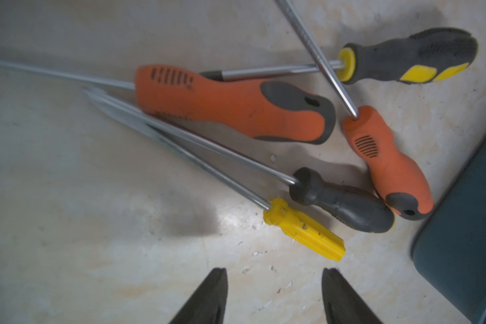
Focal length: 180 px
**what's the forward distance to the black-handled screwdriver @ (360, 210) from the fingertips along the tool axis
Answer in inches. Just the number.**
1.2

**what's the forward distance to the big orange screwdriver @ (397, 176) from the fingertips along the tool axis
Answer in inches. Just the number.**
1.5

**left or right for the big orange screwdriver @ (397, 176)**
right

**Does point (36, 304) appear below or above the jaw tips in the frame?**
below

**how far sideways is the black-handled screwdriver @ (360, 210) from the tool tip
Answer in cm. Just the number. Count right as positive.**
5.8

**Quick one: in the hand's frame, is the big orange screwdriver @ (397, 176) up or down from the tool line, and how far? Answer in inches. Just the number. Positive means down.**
-1.2

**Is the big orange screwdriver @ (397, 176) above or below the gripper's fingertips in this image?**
above

